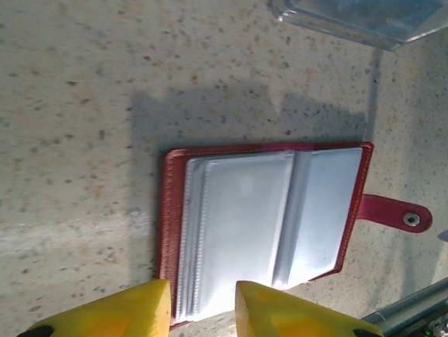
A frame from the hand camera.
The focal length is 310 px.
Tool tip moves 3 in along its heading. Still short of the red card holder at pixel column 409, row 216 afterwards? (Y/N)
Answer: Y
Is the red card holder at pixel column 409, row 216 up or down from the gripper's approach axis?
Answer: down
